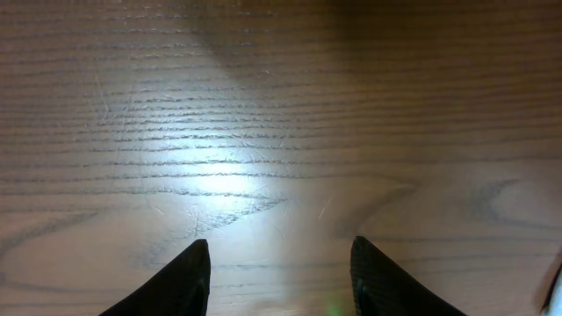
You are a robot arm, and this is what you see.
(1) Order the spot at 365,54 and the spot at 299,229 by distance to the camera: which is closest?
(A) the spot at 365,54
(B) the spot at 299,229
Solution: A
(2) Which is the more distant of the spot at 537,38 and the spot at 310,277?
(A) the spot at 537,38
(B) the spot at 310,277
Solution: B
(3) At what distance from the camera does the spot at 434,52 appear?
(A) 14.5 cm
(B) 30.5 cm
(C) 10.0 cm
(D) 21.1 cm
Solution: A
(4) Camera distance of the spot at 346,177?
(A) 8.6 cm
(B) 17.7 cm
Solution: B
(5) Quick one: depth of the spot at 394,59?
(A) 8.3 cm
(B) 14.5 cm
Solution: B
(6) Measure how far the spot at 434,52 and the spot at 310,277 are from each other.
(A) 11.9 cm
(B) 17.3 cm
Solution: B
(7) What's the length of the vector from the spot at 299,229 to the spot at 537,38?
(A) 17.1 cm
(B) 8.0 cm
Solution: A
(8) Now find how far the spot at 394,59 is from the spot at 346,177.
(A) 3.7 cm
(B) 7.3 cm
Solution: B
